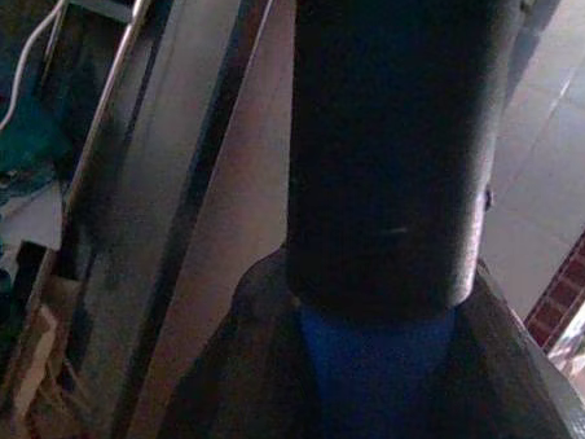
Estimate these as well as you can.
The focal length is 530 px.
Please tell me the depth of the blue handle at pixel (373, 369) as seen from the camera. -> 6.4 centimetres.
How far would I have to move to get from the point at (546, 280) to the point at (265, 108) in a straight line? -> 66.9 centimetres.
What is the direct line distance between the blue handle at pixel (373, 369) and the point at (322, 407)? -> 1.0 centimetres.
